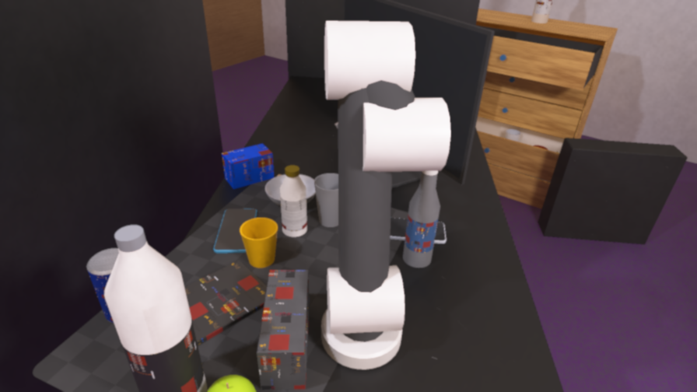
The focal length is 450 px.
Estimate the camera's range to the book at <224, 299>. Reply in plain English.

The depth at the book at <224, 299> is 83.5 cm.

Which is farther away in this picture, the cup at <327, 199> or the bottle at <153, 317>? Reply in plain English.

Of the cup at <327, 199> and the bottle at <153, 317>, the one farther from the camera is the cup.

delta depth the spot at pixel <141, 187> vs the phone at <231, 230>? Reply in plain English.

Compared with the phone at <231, 230>, the spot at pixel <141, 187> is farther from the lens by 47.1 cm.

